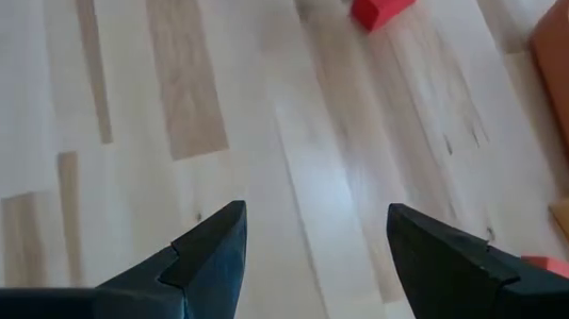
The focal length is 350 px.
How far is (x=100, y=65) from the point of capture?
295 mm

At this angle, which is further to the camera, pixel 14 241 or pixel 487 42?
pixel 487 42

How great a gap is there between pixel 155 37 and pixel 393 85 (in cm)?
21.5

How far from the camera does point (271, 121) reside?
0.289 metres

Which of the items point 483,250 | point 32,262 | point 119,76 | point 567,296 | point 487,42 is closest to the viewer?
point 567,296

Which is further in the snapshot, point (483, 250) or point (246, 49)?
point (246, 49)

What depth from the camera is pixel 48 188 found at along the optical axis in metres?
0.267

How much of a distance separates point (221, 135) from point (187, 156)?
0.106 feet

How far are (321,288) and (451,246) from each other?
202 mm

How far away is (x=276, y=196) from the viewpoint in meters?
0.274

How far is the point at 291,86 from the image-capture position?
0.298m

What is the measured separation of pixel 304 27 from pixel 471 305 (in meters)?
0.291

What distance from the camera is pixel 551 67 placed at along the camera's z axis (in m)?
0.297

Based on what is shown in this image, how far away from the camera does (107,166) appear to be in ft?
0.897

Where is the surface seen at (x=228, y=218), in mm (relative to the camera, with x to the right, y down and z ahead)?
(-15, 16, 92)

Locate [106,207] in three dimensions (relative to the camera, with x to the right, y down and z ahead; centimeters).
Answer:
(-13.8, 3.7, 26.5)

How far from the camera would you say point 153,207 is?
267 millimetres

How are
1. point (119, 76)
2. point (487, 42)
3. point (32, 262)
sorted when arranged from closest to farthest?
point (32, 262) → point (119, 76) → point (487, 42)

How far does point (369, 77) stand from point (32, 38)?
0.297m

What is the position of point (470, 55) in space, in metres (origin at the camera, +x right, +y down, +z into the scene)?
(0.172, -0.096, 0.314)

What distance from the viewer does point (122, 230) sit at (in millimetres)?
262

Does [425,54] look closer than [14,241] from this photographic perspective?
No
